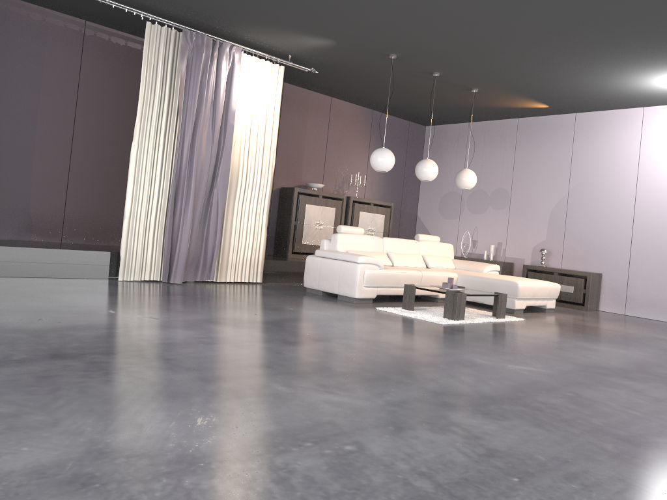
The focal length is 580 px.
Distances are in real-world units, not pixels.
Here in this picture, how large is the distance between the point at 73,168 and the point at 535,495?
6.56m

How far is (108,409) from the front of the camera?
2211 mm

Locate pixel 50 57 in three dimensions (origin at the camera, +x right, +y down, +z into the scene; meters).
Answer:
(-3.30, -1.91, 6.73)

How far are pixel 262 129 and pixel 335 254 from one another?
195cm

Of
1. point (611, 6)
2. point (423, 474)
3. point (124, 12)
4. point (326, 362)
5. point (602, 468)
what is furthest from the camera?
point (124, 12)

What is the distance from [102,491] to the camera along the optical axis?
1561 millimetres

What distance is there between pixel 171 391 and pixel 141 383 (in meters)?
0.18

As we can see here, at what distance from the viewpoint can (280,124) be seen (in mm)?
8968

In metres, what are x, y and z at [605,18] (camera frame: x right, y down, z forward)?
(2.54, -1.89, 5.38)

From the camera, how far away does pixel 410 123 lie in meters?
11.0

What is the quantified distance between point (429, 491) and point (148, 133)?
546 centimetres

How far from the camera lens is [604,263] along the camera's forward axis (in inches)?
335

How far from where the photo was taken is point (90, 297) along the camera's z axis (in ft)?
16.0

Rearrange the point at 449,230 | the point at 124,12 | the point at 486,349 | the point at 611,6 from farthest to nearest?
the point at 449,230
the point at 124,12
the point at 611,6
the point at 486,349

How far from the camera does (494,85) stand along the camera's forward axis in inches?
314

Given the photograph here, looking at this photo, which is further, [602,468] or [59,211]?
[59,211]

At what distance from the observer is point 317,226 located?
9035 mm

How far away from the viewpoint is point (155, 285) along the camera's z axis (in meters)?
6.17

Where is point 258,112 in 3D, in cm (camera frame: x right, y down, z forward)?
(-95, -137, 730)

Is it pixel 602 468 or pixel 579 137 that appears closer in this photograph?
pixel 602 468

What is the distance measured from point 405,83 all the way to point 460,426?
6551 millimetres

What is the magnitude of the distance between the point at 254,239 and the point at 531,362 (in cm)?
420
